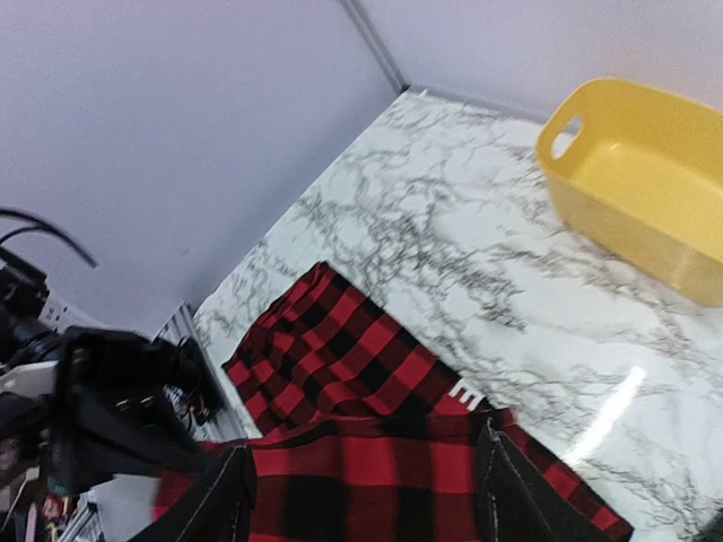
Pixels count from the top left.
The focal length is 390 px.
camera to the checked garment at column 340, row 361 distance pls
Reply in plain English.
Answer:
The checked garment at column 340, row 361 is at a depth of 53.9cm.
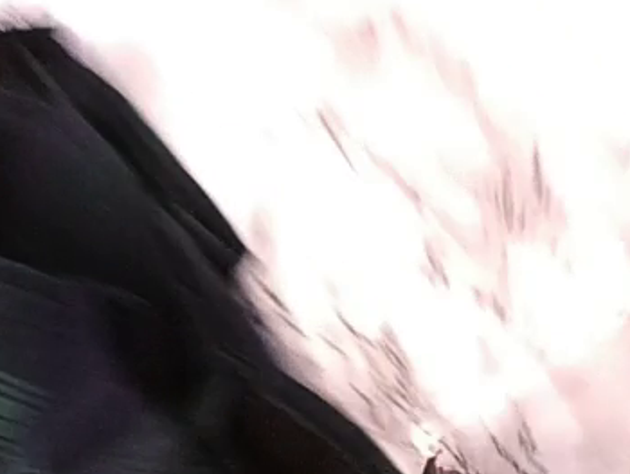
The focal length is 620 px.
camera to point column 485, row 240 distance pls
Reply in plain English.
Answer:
Point column 485, row 240 is at a depth of 11.2cm.
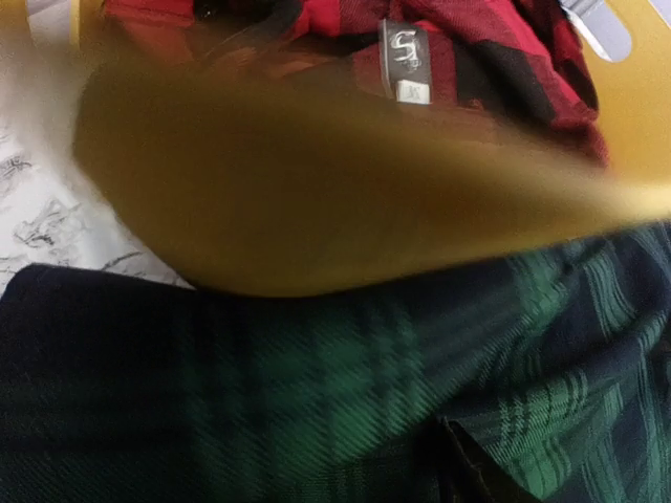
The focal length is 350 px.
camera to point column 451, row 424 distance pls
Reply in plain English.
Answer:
Point column 451, row 424 is at a depth of 9.0cm.
